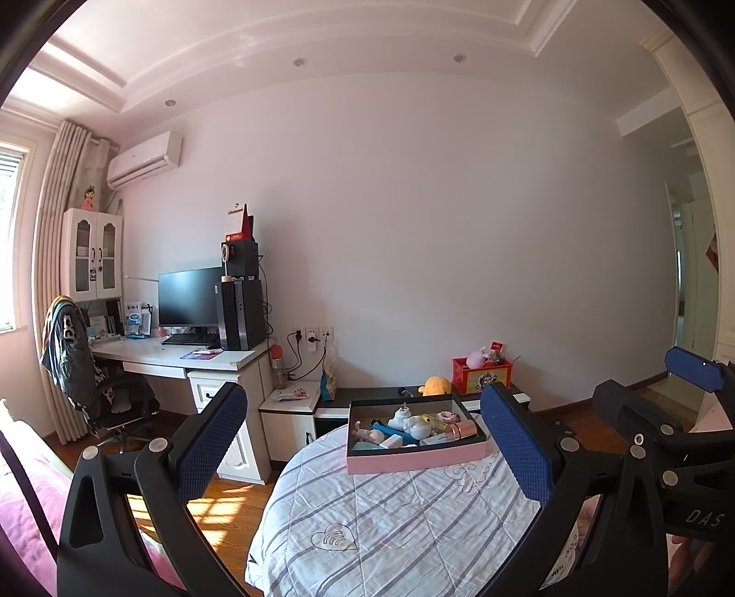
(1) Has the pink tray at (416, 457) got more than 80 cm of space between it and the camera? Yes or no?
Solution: No.
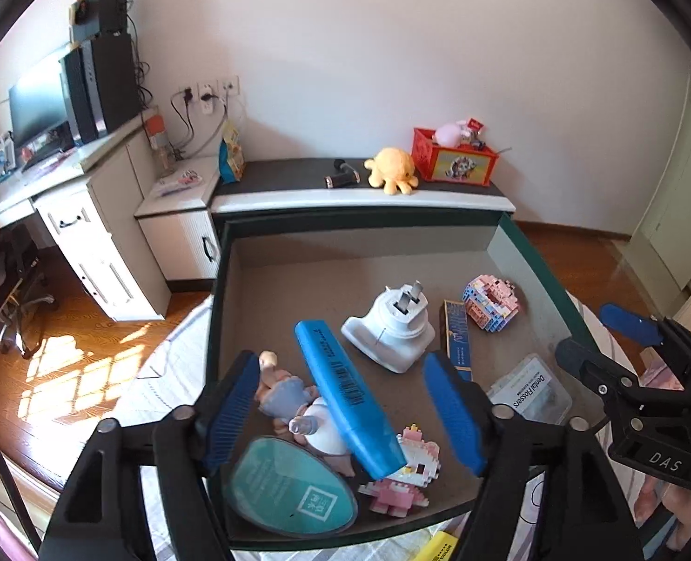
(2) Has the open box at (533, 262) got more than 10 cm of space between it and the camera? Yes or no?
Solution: Yes.
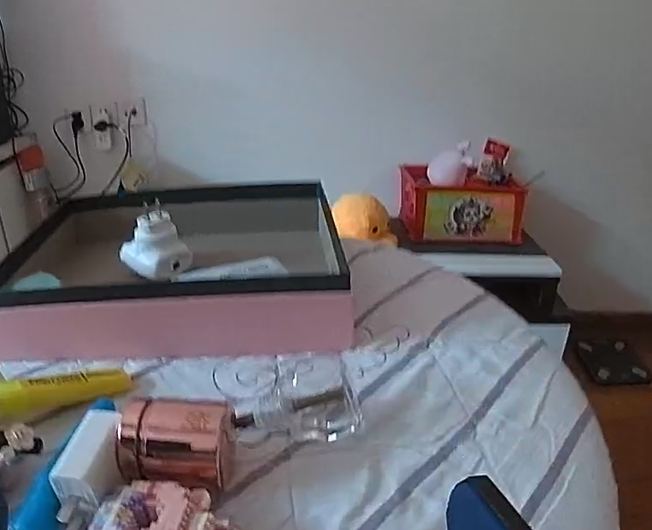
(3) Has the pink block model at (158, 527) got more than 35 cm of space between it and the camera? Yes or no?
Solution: No.
